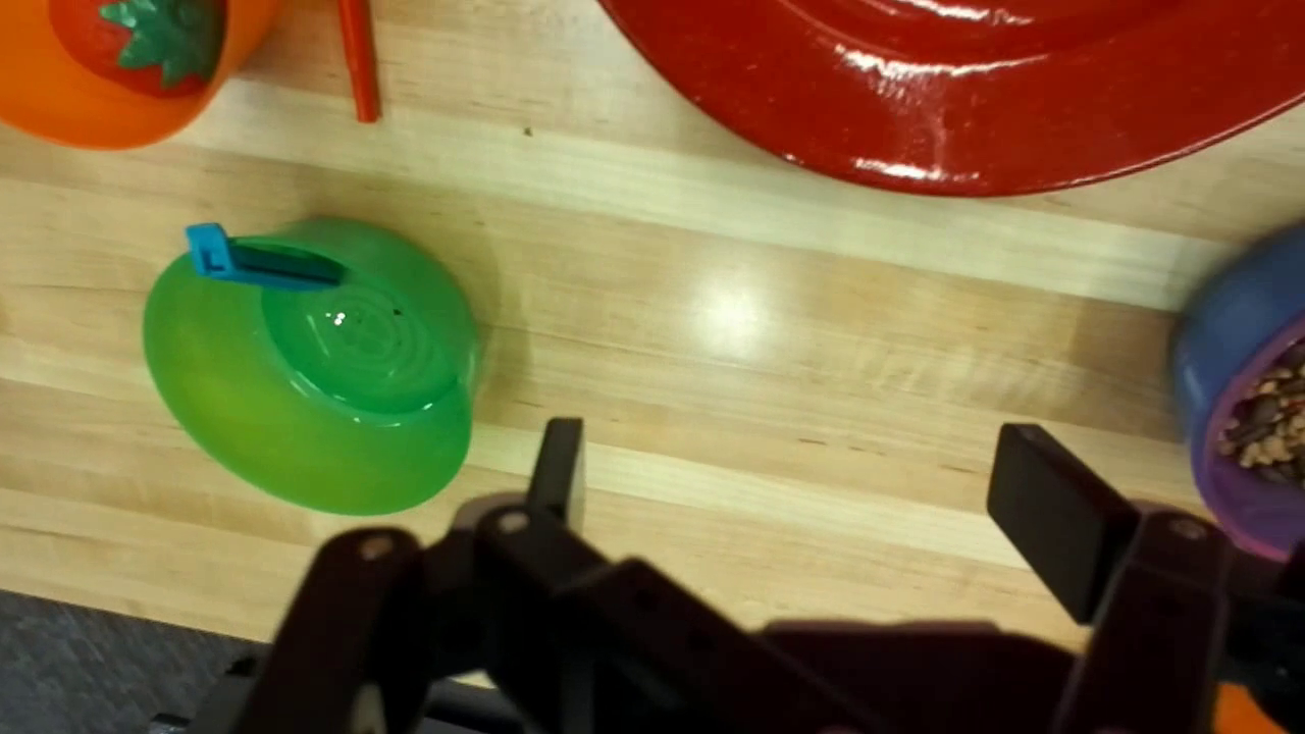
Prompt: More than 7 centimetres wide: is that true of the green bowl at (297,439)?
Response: Yes

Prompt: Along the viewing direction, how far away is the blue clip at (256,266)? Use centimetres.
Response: 24.5 centimetres

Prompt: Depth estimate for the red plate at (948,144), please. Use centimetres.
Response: 21.7 centimetres

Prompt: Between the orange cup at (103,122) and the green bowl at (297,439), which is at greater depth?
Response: The green bowl

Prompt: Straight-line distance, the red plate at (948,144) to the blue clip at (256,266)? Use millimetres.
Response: 220 millimetres

